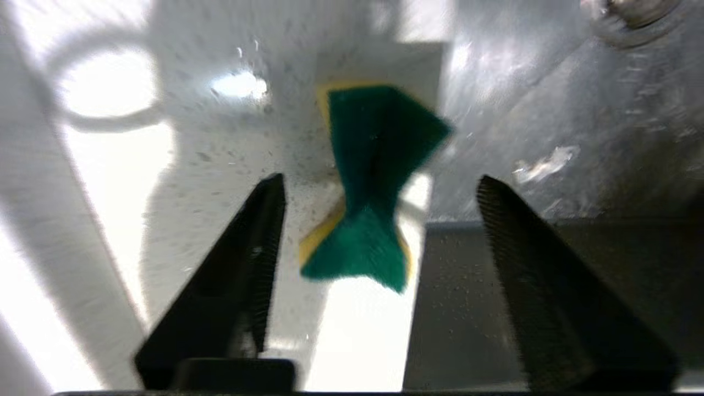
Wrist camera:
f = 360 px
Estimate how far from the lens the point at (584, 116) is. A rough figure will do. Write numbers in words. forty centimetres
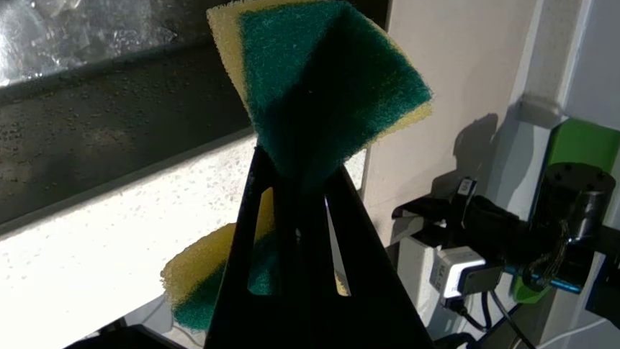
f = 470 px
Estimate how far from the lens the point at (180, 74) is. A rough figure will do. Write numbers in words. forty-four centimetres
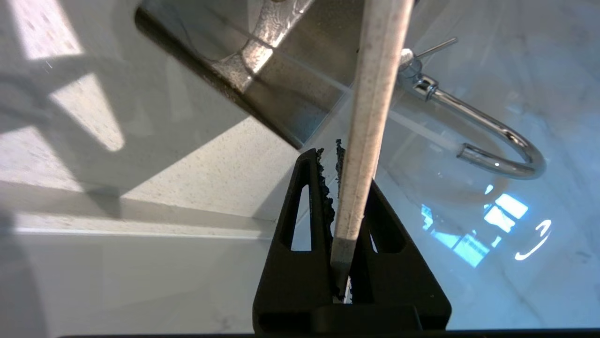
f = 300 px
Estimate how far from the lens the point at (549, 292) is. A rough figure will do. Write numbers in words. fifty-five centimetres
